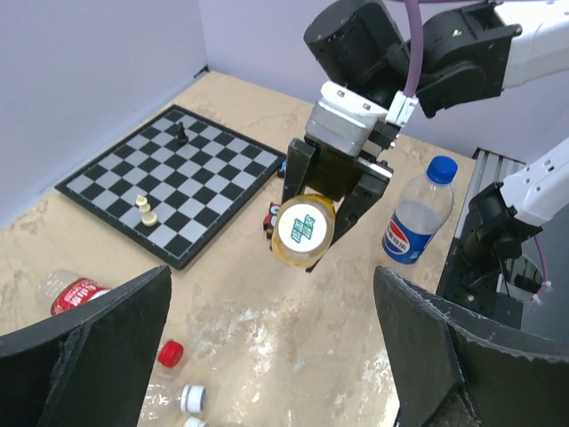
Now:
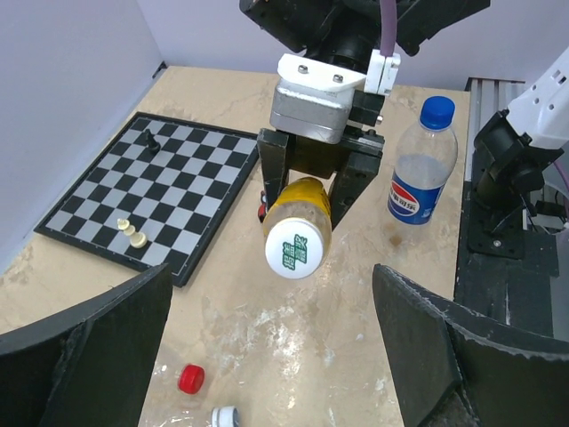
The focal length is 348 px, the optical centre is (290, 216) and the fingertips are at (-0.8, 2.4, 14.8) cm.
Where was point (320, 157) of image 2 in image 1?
[336, 174]
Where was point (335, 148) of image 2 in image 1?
[351, 167]
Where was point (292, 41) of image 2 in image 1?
[337, 77]
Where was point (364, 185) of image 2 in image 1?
[368, 205]
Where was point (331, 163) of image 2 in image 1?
[344, 182]
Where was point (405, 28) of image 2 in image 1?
[428, 95]
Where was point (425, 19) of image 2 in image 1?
[446, 93]
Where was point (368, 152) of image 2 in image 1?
[377, 177]
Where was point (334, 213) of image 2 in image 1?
[337, 227]
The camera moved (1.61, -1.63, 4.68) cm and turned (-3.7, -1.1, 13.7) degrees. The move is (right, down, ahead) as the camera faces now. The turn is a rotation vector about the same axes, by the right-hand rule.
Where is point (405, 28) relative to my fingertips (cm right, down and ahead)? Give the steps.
In image 1: (428, 95)
Lens distortion: small
Corrected for the turn = (428, 95) rotated by (3.7, 1.1, -13.7) degrees = (403, 37)
Parallax in y = 37 − 28 = 9 px, too small to triangulate
Depth ≈ 24.5 cm
Right of the camera ≈ 8.3 cm
Down from the camera ≈ -13.4 cm
Offset = (right, down, depth) − fingertips = (8.3, -13.4, 24.5) − (-0.8, 2.4, 14.8) = (9.1, -15.8, 9.7) cm
Would the fingertips close on that exact spot? no
